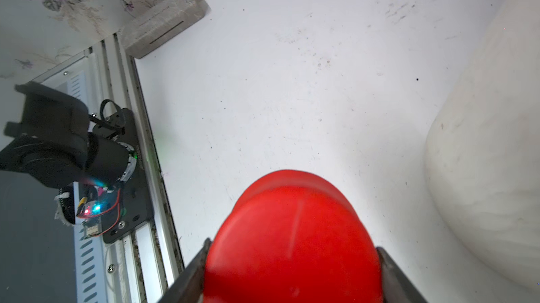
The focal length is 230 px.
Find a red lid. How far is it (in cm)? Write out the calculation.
Pixel: (292, 275)
Opposite edges: (209, 251), (376, 251)
Span in pixels = 376 - 209 = 167 px
Physical span: about 6.0 cm
Distance = focal length * physical span / span in pixels = 230 * 6.0 / 167 = 8.3 cm
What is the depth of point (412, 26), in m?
0.36
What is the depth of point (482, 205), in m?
0.17
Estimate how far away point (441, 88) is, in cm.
31.3
